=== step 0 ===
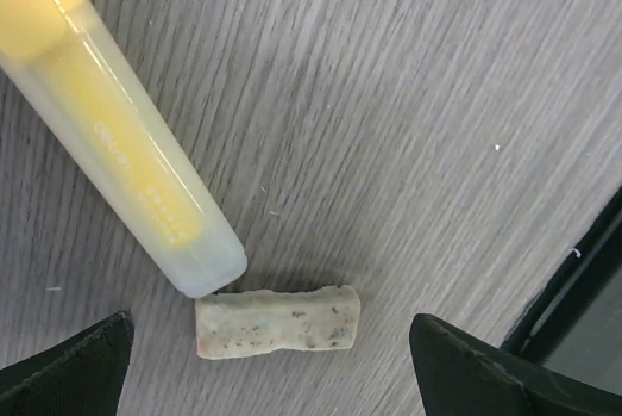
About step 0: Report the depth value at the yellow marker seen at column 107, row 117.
The depth of the yellow marker seen at column 107, row 117 is 0.105 metres.
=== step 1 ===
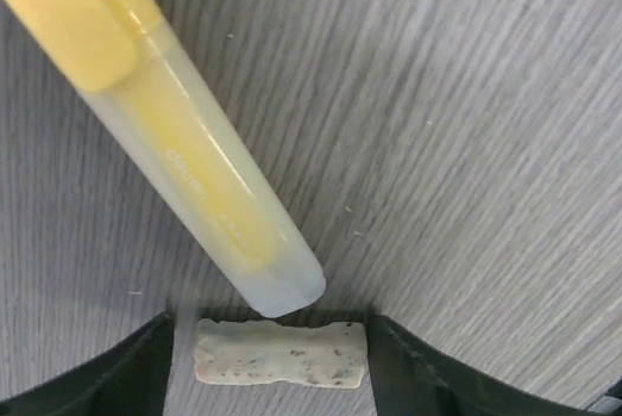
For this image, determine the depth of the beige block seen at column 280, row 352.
The beige block seen at column 280, row 352 lies at roughly 0.145 metres from the camera.
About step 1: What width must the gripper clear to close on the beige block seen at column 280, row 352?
The breadth of the beige block seen at column 280, row 352 is about 0.018 metres.
